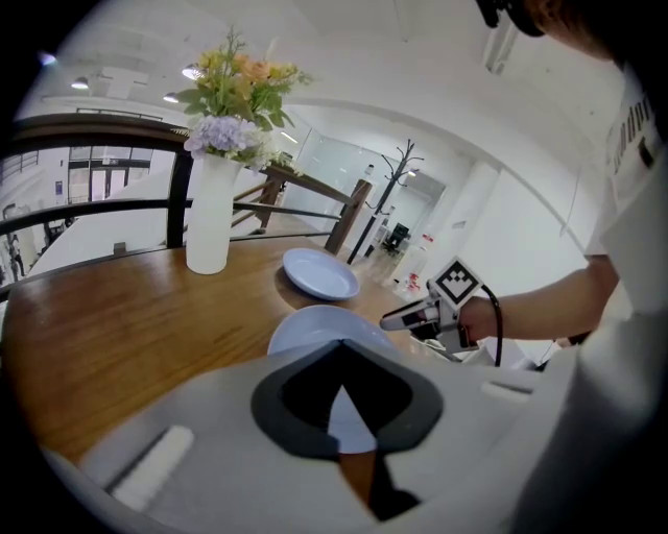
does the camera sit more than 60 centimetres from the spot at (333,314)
No.
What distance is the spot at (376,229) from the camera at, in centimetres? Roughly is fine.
347 centimetres.
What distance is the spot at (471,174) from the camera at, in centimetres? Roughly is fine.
221 centimetres.
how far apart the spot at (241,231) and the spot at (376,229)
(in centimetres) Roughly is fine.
271 centimetres.
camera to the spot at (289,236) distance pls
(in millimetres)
1016 millimetres.
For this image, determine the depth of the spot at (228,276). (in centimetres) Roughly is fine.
31 centimetres.
